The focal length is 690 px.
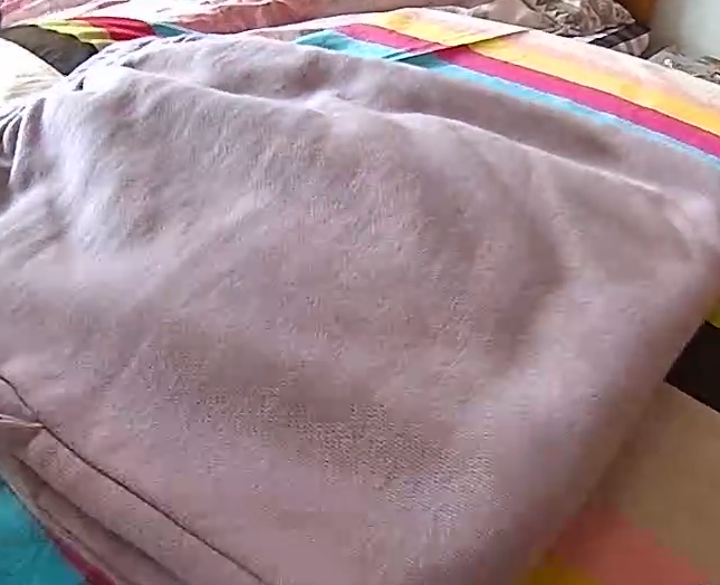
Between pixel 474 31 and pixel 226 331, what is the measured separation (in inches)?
18.47

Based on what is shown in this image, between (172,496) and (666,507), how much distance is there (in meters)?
0.135

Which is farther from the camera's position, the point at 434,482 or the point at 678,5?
the point at 678,5

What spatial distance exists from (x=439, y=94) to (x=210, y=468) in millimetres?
203

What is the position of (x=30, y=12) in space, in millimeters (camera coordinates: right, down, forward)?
(-749, -669, 1361)

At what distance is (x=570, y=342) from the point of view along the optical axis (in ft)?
0.593

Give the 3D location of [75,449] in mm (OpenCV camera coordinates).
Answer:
(-68, 35, 150)

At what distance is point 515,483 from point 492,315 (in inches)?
2.25

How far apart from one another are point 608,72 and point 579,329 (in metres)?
0.377

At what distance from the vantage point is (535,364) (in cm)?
17.3

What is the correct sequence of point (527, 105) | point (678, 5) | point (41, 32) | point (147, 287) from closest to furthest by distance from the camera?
point (147, 287)
point (527, 105)
point (41, 32)
point (678, 5)

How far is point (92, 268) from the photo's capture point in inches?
8.14

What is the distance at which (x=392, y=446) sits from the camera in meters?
0.149

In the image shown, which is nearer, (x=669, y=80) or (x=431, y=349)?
(x=431, y=349)

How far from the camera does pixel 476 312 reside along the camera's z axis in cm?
18.7

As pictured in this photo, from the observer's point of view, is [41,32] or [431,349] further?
[41,32]

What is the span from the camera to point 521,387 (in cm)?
16.6

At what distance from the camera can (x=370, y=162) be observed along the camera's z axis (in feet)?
0.761

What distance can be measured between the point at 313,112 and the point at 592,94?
0.265m

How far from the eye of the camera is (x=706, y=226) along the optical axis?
0.242 m

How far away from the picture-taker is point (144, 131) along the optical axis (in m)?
0.254

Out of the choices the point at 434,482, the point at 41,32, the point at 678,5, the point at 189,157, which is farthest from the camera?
the point at 678,5

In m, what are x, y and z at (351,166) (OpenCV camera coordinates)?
(-0.003, -0.043, 0.230)
